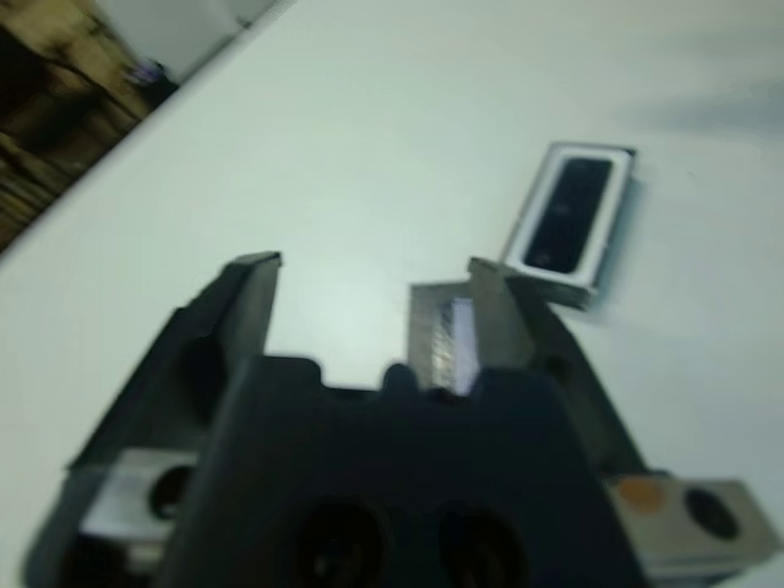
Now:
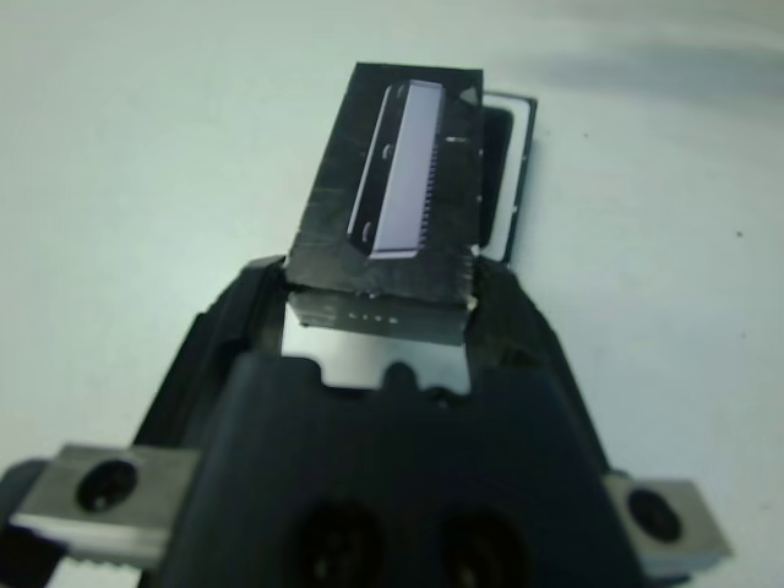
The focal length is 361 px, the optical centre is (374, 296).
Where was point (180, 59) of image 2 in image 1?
[341, 131]
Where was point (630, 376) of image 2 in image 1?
[705, 390]
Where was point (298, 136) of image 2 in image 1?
[426, 186]
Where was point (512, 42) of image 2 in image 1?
[622, 89]
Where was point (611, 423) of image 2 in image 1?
[681, 426]
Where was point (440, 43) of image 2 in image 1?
[552, 97]
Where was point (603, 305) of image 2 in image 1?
[687, 328]
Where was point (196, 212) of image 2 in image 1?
[351, 245]
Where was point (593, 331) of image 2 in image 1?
[675, 350]
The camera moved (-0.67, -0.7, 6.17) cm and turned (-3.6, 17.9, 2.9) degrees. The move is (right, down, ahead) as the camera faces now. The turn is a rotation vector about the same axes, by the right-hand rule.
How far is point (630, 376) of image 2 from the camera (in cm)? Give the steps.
In image 1: (705, 390)
Lens distortion: small
Without the rotation = (705, 390) rotated by (3.6, -17.9, -2.9) degrees = (540, 340)
Parallax in x = 540 - 630 = -90 px
Pixels from centre = 540 - 374 = 166 px
Depth = (focal length × move right - pixels from centre × move ahead) / parallax = (361 × (-0.67) - 166 × 6.17) / (-90) = (-241.87 - 1024.22) / (-90) = -1266.09 / (-90) = 14.1 cm
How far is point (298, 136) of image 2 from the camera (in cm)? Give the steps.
In image 1: (426, 186)
Lens distortion: small
Without the rotation = (426, 186) rotated by (3.6, -17.9, -2.9) degrees = (306, 160)
Parallax in y = 160 - 136 = 24 px
Pixels from centre = 160 - 296 = -136 px
Depth = (focal length × move down - pixels from centre × move ahead) / parallax = (361 × (-0.7) - (-136) × 6.17) / 24 = (-252.7 - (-839.12)) / 24 = 586.42 / 24 = 24.4 cm
